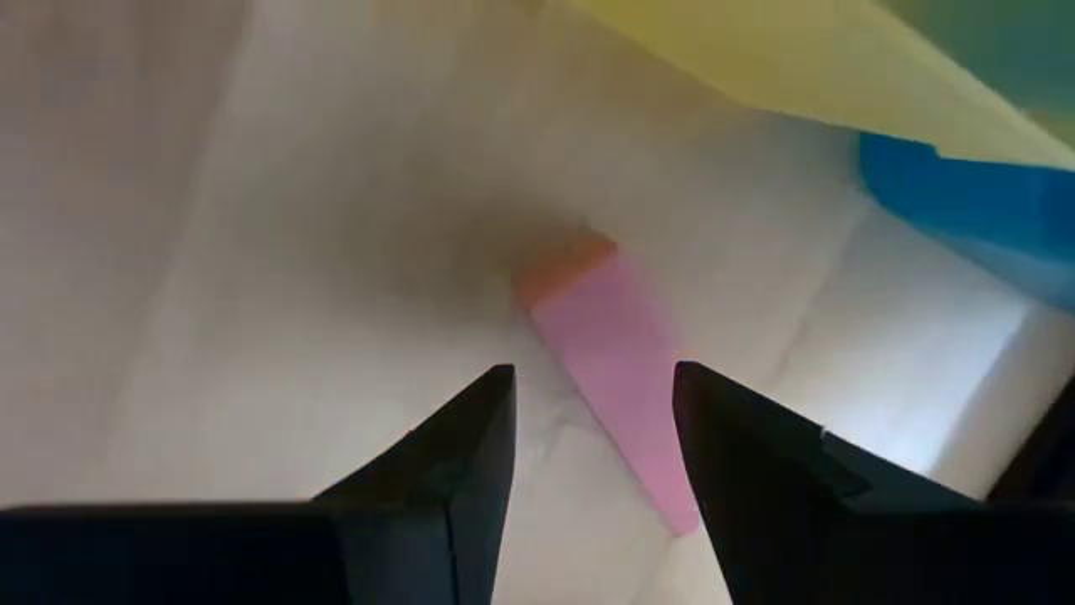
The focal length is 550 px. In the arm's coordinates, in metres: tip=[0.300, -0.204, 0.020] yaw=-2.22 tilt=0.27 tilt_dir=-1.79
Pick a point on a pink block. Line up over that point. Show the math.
Pink block: pixel (598, 320)
Going straight down, the gripper lands at: (573, 377)
Offset right in the image ~ 0.005 m
Offset up in the image ~ 0.013 m
Image right, in the arm's axes = (cos(yaw), sin(yaw)) = (cos(-2.22), sin(-2.22)) = (-0.605, -0.797)
Image up, in the arm's axes = (-sin(yaw), cos(yaw)) = (0.797, -0.605)
Move = offset right * image right + offset up * image up = 0.005 * (-0.605, -0.797) + 0.013 * (0.797, -0.605) = (0.007, -0.012) m
New position = tip + move = (0.300, -0.204) + (0.007, -0.012) = (0.307, -0.216) m
Distance to move = sqrt(0.007**2 + (-0.012)**2) = 0.014 m
Already lined up (within 0.02 m)? 0.014 < 0.02, so yes
